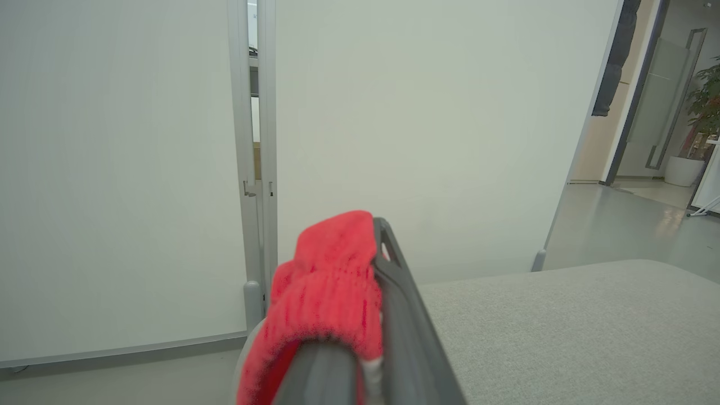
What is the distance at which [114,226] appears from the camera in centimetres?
60.2

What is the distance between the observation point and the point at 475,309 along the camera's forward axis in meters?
0.477

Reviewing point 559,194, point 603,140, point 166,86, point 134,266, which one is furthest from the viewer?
point 603,140

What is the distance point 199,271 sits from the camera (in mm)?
697

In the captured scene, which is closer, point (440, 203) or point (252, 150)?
point (252, 150)

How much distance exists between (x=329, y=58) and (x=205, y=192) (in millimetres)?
414

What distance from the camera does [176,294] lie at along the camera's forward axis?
700mm

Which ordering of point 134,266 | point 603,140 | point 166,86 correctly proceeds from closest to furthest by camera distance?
point 166,86 → point 134,266 → point 603,140

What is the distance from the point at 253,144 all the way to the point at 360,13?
1.200ft

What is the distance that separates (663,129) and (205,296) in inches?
188.82

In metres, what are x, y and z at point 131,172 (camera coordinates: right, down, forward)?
(-0.499, -0.110, 0.576)

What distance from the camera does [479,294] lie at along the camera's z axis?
52.1 cm

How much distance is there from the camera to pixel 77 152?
1.746 feet

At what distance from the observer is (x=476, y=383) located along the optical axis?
34.2cm

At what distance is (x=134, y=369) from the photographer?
0.716 metres

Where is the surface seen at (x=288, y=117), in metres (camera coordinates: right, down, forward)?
(-0.165, -0.240, 0.617)

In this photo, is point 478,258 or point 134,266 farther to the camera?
point 478,258

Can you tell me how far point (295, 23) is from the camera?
54.8 centimetres

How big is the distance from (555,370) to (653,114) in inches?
163.83

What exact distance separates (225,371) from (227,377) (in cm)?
2.3

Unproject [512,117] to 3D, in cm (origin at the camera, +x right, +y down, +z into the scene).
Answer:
(42.4, -29.9, 75.7)

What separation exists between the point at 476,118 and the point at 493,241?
40.9 cm

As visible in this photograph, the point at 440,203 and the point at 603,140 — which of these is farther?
the point at 603,140
